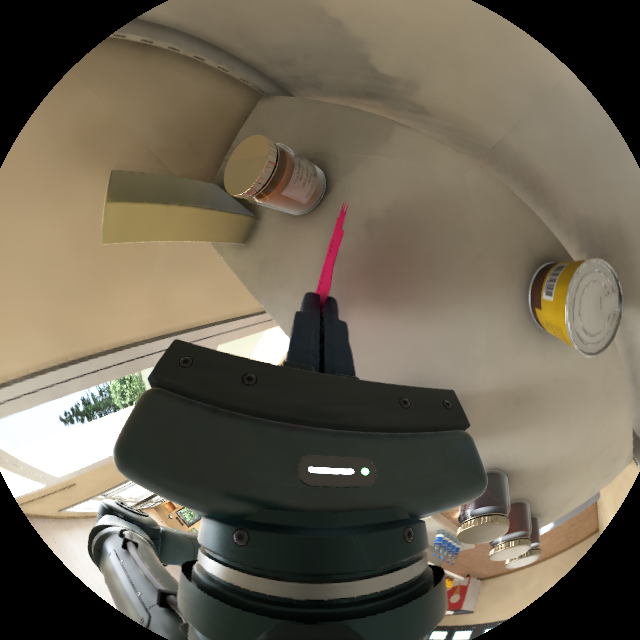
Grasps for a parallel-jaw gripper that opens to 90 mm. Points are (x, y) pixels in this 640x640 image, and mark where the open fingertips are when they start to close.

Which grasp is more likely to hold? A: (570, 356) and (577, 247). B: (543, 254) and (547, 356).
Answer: A

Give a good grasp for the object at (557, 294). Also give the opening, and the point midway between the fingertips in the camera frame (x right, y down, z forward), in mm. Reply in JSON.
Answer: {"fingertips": [[566, 355], [580, 247]], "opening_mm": 90, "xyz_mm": [206, -14, 78]}

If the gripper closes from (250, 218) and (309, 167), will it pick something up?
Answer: No

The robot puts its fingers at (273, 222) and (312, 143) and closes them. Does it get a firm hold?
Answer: No

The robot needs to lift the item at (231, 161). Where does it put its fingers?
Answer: [[248, 208], [285, 138]]

